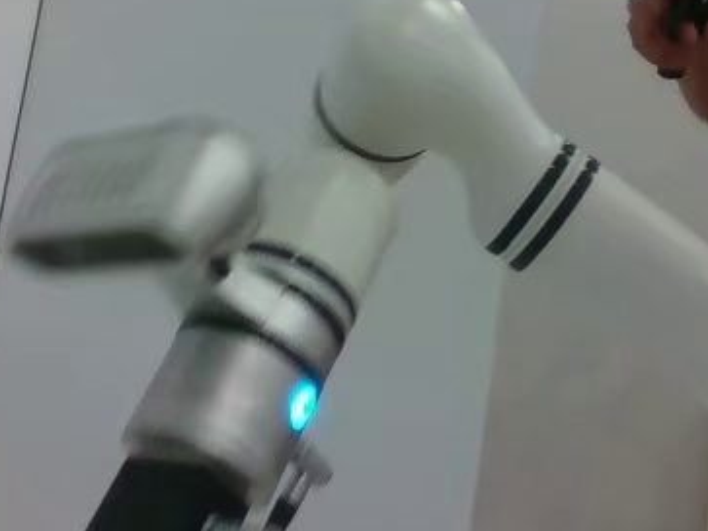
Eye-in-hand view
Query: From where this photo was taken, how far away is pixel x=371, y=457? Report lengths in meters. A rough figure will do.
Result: 0.90
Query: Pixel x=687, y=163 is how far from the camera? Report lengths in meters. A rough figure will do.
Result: 2.08
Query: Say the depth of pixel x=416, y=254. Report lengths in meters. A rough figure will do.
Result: 0.92
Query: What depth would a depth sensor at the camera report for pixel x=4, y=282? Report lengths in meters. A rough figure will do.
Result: 0.91
